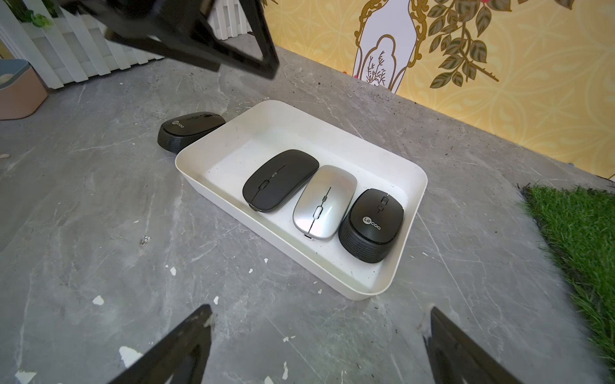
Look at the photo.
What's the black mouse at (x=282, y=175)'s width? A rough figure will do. 6cm
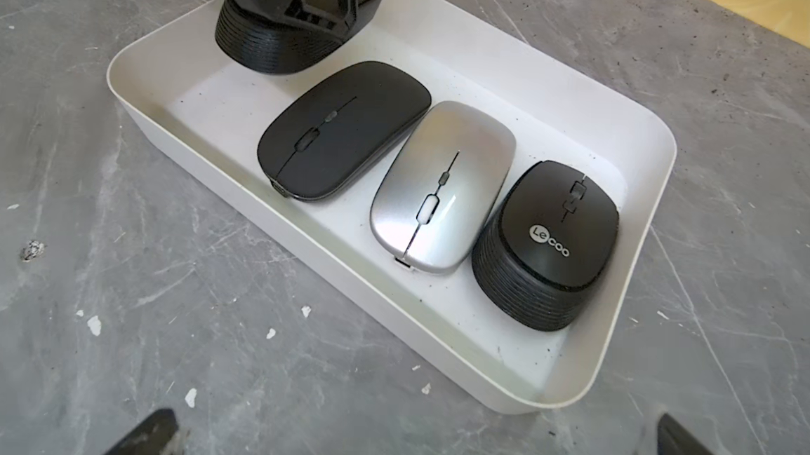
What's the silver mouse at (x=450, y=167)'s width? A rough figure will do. 6cm
